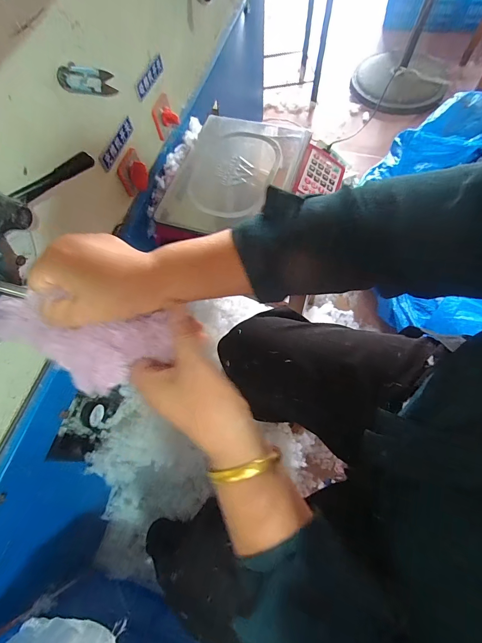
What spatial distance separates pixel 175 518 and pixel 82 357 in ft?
1.897

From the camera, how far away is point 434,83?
1.455 m

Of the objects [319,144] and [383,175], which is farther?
[319,144]

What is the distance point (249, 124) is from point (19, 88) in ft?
1.447

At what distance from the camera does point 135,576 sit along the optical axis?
75.4cm

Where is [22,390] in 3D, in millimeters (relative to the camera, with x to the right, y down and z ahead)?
(-309, 97, 457)

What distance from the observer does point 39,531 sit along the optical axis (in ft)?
1.964

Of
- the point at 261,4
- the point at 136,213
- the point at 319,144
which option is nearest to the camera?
the point at 136,213

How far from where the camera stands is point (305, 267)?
30.4cm

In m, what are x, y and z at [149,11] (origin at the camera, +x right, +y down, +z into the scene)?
(-0.162, -0.547, 0.570)

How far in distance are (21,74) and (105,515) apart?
80.3cm

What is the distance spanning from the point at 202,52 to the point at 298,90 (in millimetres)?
926

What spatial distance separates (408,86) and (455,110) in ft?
0.979

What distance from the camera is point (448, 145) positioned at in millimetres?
1158

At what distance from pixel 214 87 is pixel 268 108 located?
0.355 metres

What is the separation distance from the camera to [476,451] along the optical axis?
0.640 ft

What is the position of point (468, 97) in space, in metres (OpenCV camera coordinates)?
(0.873, -0.861, 1.240)

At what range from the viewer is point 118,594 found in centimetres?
69.6

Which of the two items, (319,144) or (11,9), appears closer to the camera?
(11,9)

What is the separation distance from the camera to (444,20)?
1.595 metres

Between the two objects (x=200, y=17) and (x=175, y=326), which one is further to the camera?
(x=200, y=17)

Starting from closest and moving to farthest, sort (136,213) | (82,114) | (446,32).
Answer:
(82,114) → (136,213) → (446,32)

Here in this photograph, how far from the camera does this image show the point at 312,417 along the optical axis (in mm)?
470
